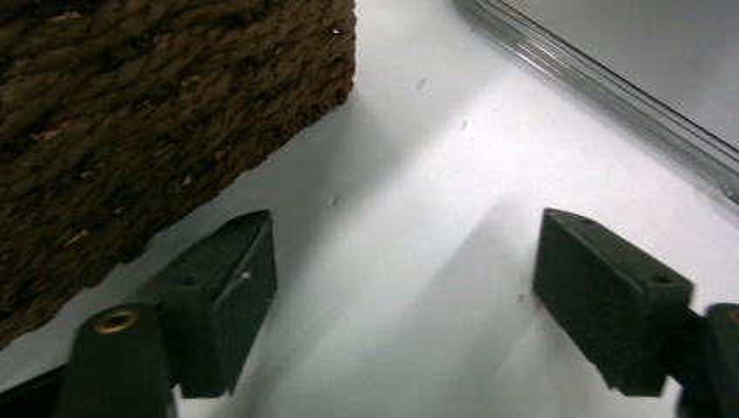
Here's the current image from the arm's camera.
Q1. What is the range offset of the shiny metal tray near (x=609, y=79) behind the wicker basket near (x=131, y=105)? Answer in cm. Use a full sentence.
A1. The shiny metal tray near (x=609, y=79) sits deeper in the scene than the wicker basket near (x=131, y=105), by 5.6 cm.

Q2. For my depth test, please say which of the spot at (x=349, y=107) and the spot at (x=544, y=310) is the farther object. Use a full sentence.
A2. Between the spot at (x=349, y=107) and the spot at (x=544, y=310), the more distant from the lens is the spot at (x=349, y=107).

Q3. What's the depth to the spot at (x=701, y=321)? Answer in cm. Use a full sentence.
A3. Relative to the camera, the spot at (x=701, y=321) sits at a depth of 6.0 cm.

Q4. How far away from the viewer does the spot at (x=9, y=107) sit? Answer in cm. Use a full sentence.
A4. The depth of the spot at (x=9, y=107) is 6.1 cm.

Q5. Could you estimate how far the spot at (x=619, y=366) is from the camera? Answer in cm. Use a full sentence.
A5. The spot at (x=619, y=366) lies at roughly 6.7 cm from the camera.

